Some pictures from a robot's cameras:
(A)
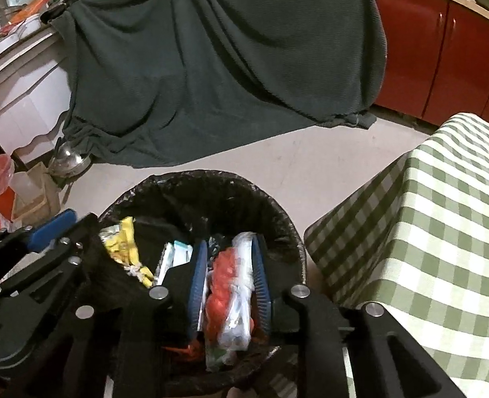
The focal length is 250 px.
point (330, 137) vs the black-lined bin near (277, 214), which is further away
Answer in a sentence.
Comparing how far point (330, 137) and the black-lined bin near (277, 214) are from the camera, the farther is point (330, 137).

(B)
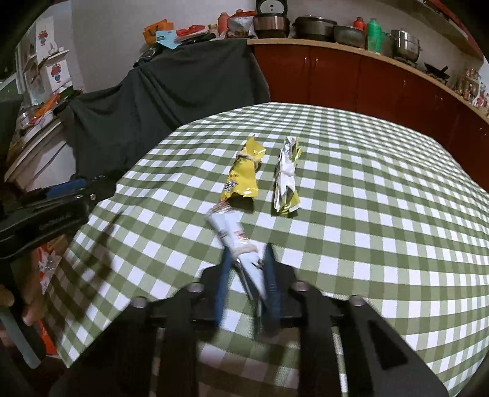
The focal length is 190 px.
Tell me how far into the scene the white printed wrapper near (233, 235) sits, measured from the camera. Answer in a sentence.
The camera is separated from the white printed wrapper near (233, 235) by 5.4 inches.

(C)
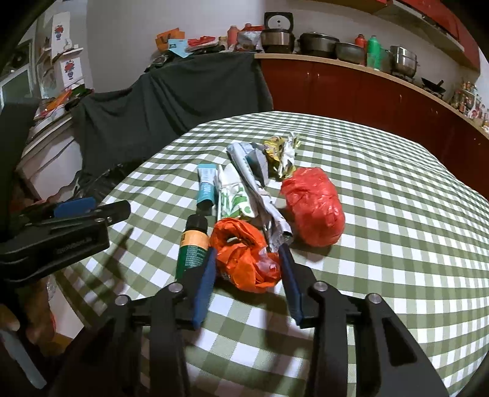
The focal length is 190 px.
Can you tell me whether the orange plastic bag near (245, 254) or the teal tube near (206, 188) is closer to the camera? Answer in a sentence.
In this photo, of the orange plastic bag near (245, 254) and the teal tube near (206, 188), the one closer to the camera is the orange plastic bag.

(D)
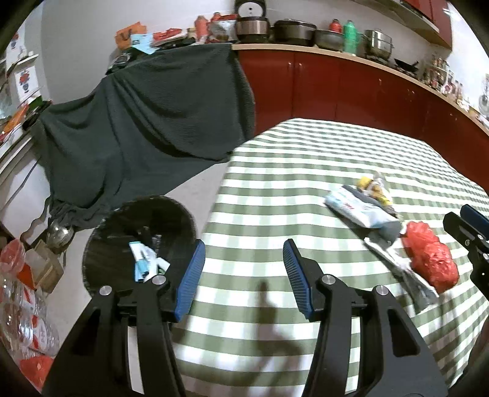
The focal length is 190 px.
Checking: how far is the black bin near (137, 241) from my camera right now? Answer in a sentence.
The black bin near (137, 241) lies at roughly 13.4 inches from the camera.

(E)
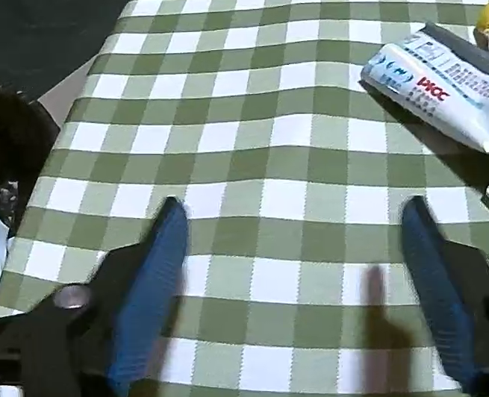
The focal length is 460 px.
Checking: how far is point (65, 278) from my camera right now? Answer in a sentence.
From the viewpoint of this photo, point (65, 278) is 6.2 inches away.

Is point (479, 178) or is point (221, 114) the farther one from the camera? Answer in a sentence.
From the camera's viewpoint, the farther of point (479, 178) and point (221, 114) is point (221, 114).

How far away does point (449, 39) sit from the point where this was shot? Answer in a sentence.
By my estimate, point (449, 39) is 6.5 inches from the camera.

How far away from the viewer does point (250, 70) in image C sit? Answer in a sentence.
The range from the camera to point (250, 70) in image C is 41.4 inches.

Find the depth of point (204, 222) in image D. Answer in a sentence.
Point (204, 222) in image D appears at a camera distance of 37.1 inches.

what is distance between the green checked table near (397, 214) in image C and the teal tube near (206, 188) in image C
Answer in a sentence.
The estimated distance from the teal tube near (206, 188) in image C to the green checked table near (397, 214) in image C is 8.6 inches.

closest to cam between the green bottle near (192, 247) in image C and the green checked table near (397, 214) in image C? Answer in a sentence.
Comparing how far the green bottle near (192, 247) in image C and the green checked table near (397, 214) in image C are from the camera, the nearer is the green bottle.

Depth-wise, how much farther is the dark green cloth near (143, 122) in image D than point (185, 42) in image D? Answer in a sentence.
From the viewpoint, the dark green cloth near (143, 122) in image D is farther than point (185, 42) in image D by approximately 9.2 inches.

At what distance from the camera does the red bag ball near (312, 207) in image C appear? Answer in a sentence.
The red bag ball near (312, 207) in image C sits 5.1 inches from the camera.

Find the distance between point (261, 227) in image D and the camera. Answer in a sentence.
Seen from the camera, point (261, 227) in image D lies at a depth of 7.6 inches.

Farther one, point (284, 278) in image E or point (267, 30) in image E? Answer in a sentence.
Of point (284, 278) in image E and point (267, 30) in image E, the one farther from the camera is point (267, 30) in image E.

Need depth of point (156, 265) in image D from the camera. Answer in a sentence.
Seen from the camera, point (156, 265) in image D lies at a depth of 12.5 inches.

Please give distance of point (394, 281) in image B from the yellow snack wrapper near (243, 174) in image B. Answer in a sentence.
The distance from point (394, 281) in image B to the yellow snack wrapper near (243, 174) in image B is 6.5 inches.

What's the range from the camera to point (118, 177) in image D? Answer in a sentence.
The distance from the camera to point (118, 177) in image D is 45.1 inches.

